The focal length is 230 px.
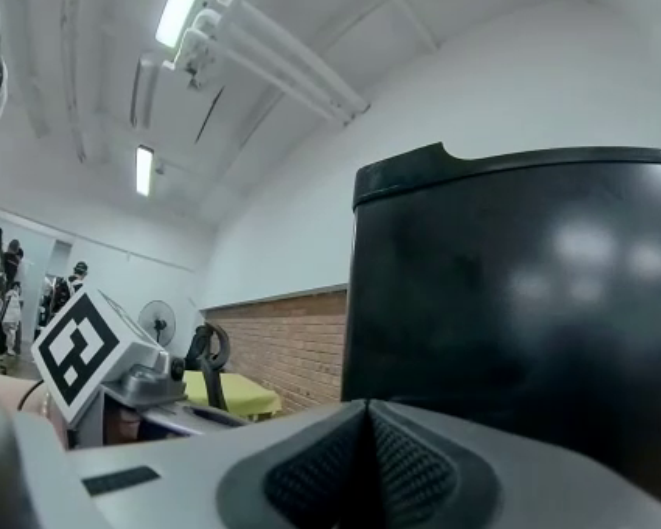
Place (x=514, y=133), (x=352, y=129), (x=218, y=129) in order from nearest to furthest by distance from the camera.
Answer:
1. (x=514, y=133)
2. (x=352, y=129)
3. (x=218, y=129)

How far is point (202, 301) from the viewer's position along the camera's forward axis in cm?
428.6

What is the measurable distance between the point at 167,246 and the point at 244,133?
9.959ft

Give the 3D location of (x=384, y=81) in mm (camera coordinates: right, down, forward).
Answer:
(392, -1509, 1649)

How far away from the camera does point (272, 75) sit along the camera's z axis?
1590mm

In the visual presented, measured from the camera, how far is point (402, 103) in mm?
1372

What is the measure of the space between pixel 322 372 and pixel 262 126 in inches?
99.14

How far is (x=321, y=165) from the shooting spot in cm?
193.8

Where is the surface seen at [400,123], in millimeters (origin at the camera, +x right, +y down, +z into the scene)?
(408, -886, 1317)

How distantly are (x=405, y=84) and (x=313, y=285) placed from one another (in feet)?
5.098

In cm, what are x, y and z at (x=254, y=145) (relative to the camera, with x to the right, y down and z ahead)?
(-93.8, -142.9, 269.9)

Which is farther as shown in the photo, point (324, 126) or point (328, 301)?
point (324, 126)

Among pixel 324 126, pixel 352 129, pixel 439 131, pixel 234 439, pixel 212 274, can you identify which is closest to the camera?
pixel 234 439

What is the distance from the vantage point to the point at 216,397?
682 millimetres

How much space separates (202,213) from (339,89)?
12.879ft

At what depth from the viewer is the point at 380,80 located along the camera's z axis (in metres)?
1.708

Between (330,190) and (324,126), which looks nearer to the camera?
(330,190)

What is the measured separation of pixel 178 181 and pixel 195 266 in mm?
1736

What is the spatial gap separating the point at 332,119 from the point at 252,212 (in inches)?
67.13

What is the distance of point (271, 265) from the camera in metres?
2.078

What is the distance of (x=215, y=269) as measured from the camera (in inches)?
156.31

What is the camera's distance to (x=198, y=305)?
446.5 centimetres

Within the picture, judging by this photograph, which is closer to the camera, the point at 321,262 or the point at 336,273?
the point at 336,273
